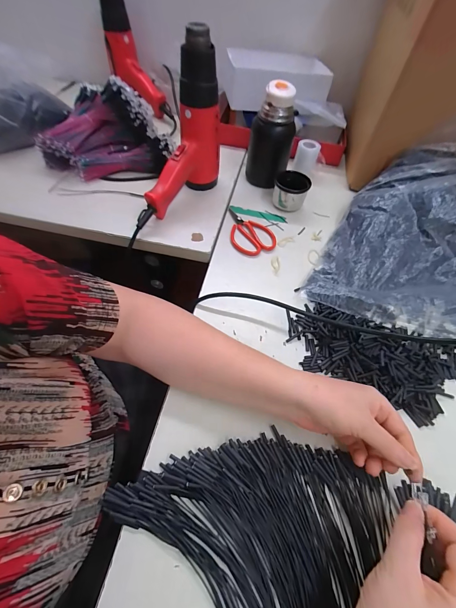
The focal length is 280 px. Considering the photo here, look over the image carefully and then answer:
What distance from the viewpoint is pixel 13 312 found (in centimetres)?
22.5

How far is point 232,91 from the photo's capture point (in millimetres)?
813

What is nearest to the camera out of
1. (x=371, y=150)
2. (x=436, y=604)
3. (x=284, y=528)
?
(x=436, y=604)

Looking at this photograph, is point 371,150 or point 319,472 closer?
point 319,472

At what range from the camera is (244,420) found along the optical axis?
0.329 metres

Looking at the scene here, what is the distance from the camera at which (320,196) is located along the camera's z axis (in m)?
0.590

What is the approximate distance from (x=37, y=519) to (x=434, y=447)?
41.5cm

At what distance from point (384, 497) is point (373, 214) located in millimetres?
410

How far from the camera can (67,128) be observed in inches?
21.57

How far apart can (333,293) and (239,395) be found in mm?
218

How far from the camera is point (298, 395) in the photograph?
0.908 ft

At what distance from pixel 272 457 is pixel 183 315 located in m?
0.187

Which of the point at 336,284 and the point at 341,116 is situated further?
the point at 341,116

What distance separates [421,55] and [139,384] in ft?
2.350

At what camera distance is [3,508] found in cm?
21.6

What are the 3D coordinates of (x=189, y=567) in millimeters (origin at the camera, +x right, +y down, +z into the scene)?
(-35, 240, 254)

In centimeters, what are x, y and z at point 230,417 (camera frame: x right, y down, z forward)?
(0.3, 13.4, 33.1)

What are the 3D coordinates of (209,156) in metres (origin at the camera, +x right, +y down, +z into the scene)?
(-0.035, -0.283, 0.534)

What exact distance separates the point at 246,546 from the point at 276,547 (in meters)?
0.029

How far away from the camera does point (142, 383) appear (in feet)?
1.707

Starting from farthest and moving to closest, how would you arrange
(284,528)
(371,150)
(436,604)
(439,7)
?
1. (371,150)
2. (439,7)
3. (284,528)
4. (436,604)

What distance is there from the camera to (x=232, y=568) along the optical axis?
25.4cm
